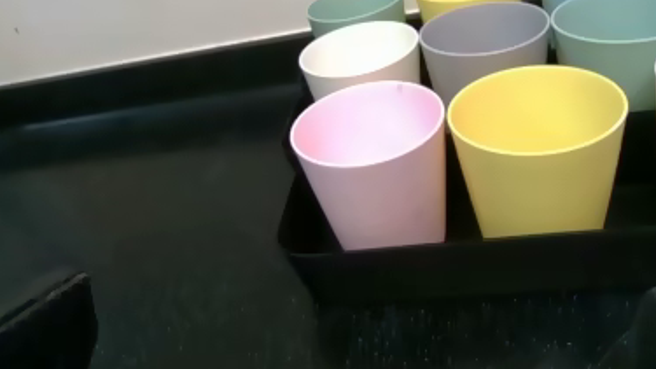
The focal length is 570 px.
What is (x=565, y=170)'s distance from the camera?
0.231 m

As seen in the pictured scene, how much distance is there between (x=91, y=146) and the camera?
517 mm

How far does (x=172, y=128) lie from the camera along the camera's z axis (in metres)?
0.510

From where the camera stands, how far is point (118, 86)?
21.45 inches

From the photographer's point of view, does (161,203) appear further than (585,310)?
Yes

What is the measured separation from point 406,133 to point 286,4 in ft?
0.803

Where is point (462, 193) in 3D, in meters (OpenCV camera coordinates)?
(0.078, 0.005, 0.327)

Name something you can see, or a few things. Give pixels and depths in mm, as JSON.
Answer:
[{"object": "shallow black tray", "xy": [557, 257], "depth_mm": 251}]

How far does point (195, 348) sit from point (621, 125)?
22.9 cm

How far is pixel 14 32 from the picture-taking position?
53.7 centimetres

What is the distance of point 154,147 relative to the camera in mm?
485

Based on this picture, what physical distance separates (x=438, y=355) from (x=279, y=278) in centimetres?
10.3

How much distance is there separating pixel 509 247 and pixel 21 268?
0.321 metres

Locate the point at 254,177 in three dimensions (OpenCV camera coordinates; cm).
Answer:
(-5.3, -0.6, 41.4)

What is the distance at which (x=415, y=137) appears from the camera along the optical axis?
296 mm

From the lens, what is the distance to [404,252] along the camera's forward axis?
26.0 cm

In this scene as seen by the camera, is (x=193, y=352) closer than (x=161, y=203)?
Yes
